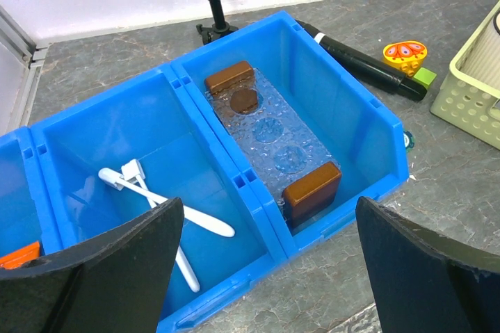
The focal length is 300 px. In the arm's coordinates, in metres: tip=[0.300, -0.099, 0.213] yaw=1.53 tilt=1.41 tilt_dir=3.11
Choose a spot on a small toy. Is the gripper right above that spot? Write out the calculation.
Small toy: pixel (404, 55)
Spot straight below the gripper: (279, 269)
Error right in the picture ≈ 0.182 m
Error up in the picture ≈ 0.293 m
Picture right, in the arm's axes = (cos(yaw), sin(yaw)) = (cos(1.53), sin(1.53)) = (0.041, 0.999)
Picture up, in the arm's axes = (-sin(yaw), cos(yaw)) = (-0.999, 0.041)
Move = error right × picture right + error up × picture up = 0.182 × (0.041, 0.999) + 0.293 × (-0.999, 0.041) = (-0.285, 0.194) m
Target = tip + move = (0.300, -0.099) + (-0.285, 0.194) = (0.015, 0.095) m
Distance to move = √((-0.285)² + 0.194²) = 0.345 m
Lined up (within 0.02 m)? 0.345 ≥ 0.02, so no
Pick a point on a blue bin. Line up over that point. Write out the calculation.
Blue bin: pixel (140, 122)
Spot straight below the gripper: (279, 269)
Error right in the picture ≈ -0.160 m
Error up in the picture ≈ 0.166 m
Picture right, in the arm's axes = (cos(yaw), sin(yaw)) = (cos(1.53), sin(1.53)) = (0.041, 0.999)
Picture up, in the arm's axes = (-sin(yaw), cos(yaw)) = (-0.999, 0.041)
Move = error right × picture right + error up × picture up = -0.160 × (0.041, 0.999) + 0.166 × (-0.999, 0.041) = (-0.172, -0.153) m
Target = tip + move = (0.300, -0.099) + (-0.172, -0.153) = (0.128, -0.252) m
Distance to move = √((-0.172)² + (-0.153)²) = 0.230 m
Already lined up (within 0.02 m)? 0.230 ≥ 0.02, so no
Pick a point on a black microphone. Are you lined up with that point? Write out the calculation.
Black microphone: pixel (369, 69)
Spot straight below the gripper: (279, 269)
Error right in the picture ≈ 0.131 m
Error up in the picture ≈ 0.272 m
Picture right, in the arm's axes = (cos(yaw), sin(yaw)) = (cos(1.53), sin(1.53)) = (0.041, 0.999)
Picture up, in the arm's axes = (-sin(yaw), cos(yaw)) = (-0.999, 0.041)
Move = error right × picture right + error up × picture up = 0.131 × (0.041, 0.999) + 0.272 × (-0.999, 0.041) = (-0.266, 0.142) m
Target = tip + move = (0.300, -0.099) + (-0.266, 0.142) = (0.034, 0.043) m
Distance to move = √((-0.266)² + 0.142²) = 0.302 m
Lined up (within 0.02 m)? 0.302 ≥ 0.02, so no
